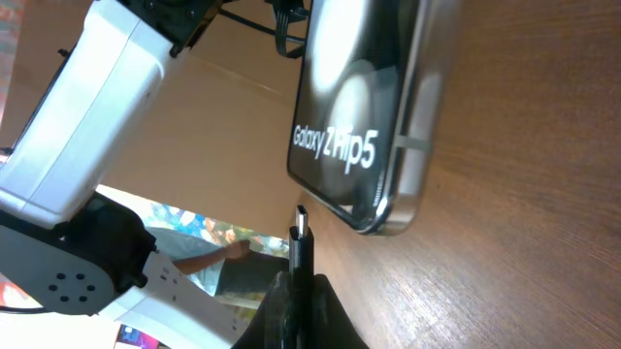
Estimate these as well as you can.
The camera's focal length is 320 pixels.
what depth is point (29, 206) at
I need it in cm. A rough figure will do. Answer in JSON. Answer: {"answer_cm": 23}
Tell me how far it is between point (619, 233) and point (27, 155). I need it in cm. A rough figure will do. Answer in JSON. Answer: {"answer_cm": 43}
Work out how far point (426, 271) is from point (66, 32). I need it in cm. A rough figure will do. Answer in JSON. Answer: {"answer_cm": 85}
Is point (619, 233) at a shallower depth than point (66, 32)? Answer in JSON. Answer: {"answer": true}
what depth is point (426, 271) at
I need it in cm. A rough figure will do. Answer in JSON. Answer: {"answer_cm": 39}
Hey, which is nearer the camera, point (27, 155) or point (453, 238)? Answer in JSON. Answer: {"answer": "point (27, 155)"}
